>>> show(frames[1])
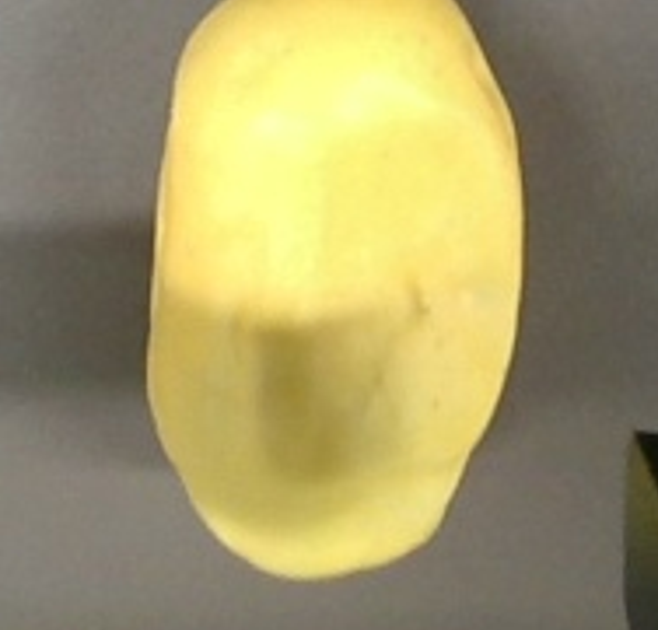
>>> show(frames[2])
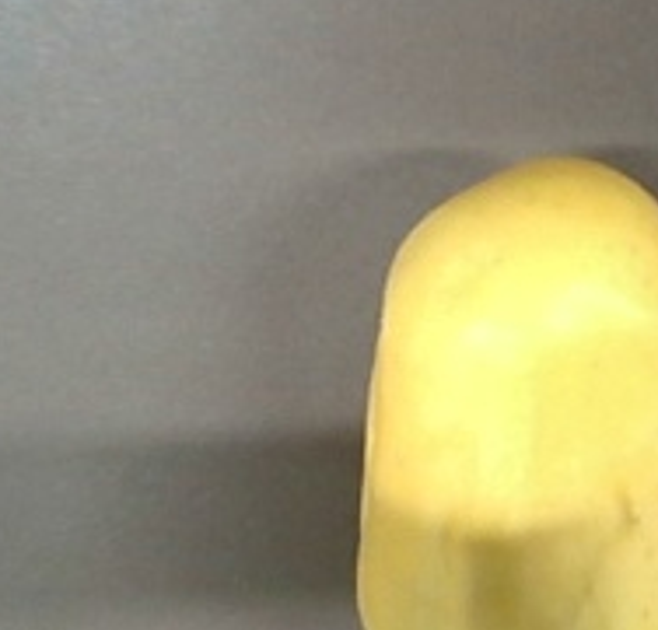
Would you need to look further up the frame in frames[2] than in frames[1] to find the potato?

No

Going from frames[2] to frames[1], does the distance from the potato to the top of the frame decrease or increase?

Decrease

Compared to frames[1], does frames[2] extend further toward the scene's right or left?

Left

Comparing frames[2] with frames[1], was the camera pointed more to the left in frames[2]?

Yes

